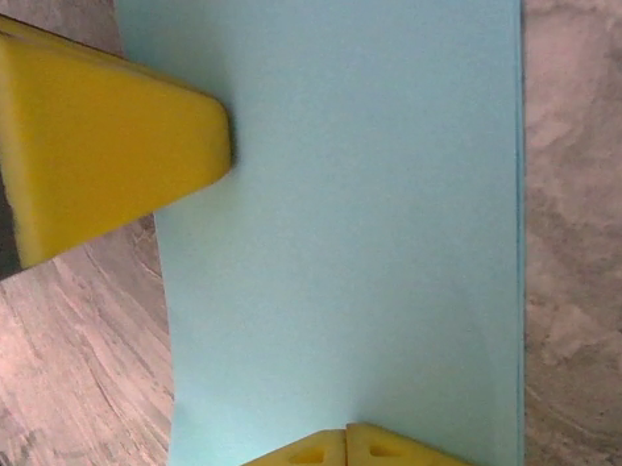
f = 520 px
The point at (96, 182) appears at a camera distance of 9 cm.
Measured point to point, the point at (54, 367) and the point at (388, 62) are 24 cm apart.
Relative to the camera, the point at (469, 100) sits at a depth of 6 cm.
The point at (128, 403) lies at roughly 18 cm from the camera.
